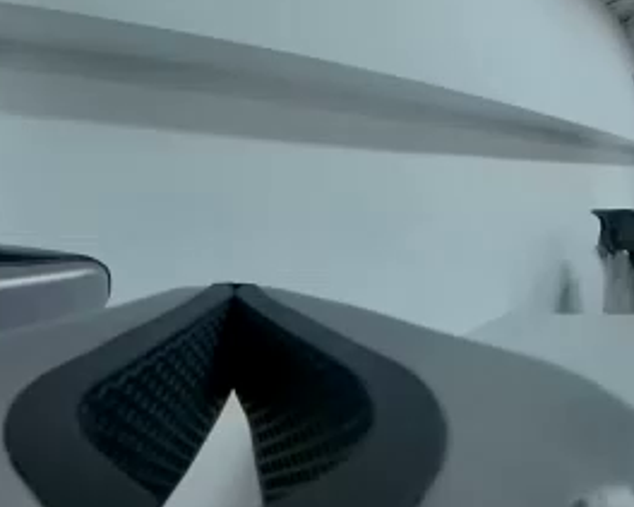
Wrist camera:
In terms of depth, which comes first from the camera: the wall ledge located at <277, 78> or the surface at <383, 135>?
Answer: The wall ledge located at <277, 78>
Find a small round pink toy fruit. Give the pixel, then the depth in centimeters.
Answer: Small round pink toy fruit not visible
